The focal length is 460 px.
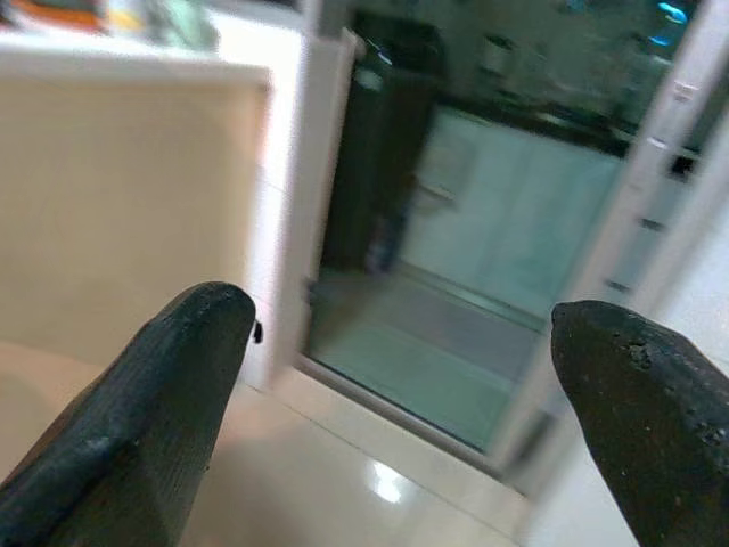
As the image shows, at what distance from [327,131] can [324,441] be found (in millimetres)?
699

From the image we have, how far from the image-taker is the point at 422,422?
1.195 metres

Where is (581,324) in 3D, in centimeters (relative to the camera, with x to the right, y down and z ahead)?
(4.1, 1.1, 8.7)

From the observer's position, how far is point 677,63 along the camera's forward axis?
0.791 metres

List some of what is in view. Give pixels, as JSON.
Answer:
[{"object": "glass sliding door", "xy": [502, 239]}]

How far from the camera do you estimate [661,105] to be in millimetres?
809

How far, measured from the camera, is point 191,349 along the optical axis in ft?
0.240

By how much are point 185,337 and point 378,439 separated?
109.0 cm

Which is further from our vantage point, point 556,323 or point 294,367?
point 294,367

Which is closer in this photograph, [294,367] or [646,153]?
[646,153]

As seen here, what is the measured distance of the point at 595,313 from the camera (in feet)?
0.282

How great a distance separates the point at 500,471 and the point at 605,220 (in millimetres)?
632

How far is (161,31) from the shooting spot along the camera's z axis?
836mm

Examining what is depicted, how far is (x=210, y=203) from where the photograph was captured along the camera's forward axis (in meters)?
0.921

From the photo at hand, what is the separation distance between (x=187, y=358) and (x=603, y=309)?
0.074 meters

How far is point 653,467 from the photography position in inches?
2.77

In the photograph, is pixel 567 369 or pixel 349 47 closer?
pixel 567 369

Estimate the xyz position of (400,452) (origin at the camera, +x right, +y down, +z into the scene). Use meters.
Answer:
(0.082, 0.427, 1.060)
